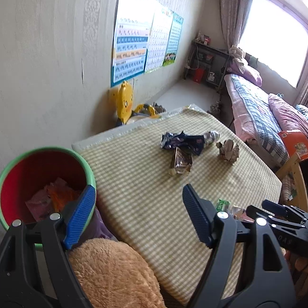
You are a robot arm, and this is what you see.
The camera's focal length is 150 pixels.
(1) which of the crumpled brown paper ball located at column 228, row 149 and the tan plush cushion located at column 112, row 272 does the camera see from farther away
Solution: the crumpled brown paper ball
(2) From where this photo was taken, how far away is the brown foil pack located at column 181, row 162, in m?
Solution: roughly 0.341 metres
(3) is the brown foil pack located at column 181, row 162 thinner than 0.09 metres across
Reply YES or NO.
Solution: YES
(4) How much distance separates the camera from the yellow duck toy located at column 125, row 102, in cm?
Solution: roughly 77.8 centimetres
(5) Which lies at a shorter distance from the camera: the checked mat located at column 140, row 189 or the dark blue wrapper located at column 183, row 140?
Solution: the checked mat
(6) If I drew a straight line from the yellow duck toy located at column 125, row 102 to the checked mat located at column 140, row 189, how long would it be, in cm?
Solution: roughly 59.2 centimetres
